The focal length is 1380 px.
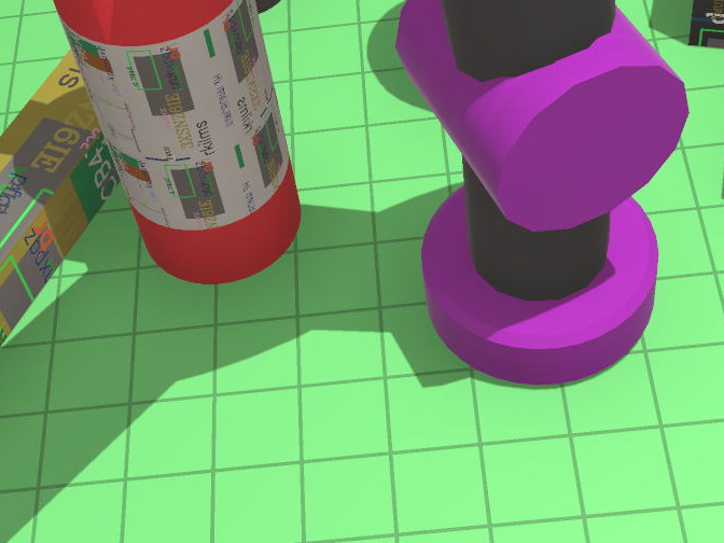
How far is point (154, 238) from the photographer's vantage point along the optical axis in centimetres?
62.0

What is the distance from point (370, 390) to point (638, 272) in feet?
0.405

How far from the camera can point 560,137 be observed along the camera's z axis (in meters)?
0.466

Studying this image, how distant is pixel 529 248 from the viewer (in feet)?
1.765

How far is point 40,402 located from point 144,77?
0.536ft

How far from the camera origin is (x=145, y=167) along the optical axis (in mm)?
573

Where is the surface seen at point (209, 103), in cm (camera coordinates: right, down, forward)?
(-6.0, -6.6, 54.6)

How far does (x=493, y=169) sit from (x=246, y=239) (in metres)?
0.174

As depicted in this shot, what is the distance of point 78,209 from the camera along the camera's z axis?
2.133ft

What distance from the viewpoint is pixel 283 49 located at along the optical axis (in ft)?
2.370

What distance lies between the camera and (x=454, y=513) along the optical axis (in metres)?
0.551

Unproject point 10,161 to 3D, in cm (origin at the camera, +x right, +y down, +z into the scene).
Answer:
(-16.3, -5.1, 64.1)

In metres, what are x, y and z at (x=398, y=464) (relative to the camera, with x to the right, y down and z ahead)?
(0.015, 0.079, 0.567)

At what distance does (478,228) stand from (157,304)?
0.539 ft

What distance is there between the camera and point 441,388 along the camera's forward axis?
0.587 meters

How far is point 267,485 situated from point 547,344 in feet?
0.422

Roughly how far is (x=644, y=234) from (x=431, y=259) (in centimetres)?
9.0

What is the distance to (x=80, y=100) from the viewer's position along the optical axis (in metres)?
0.660
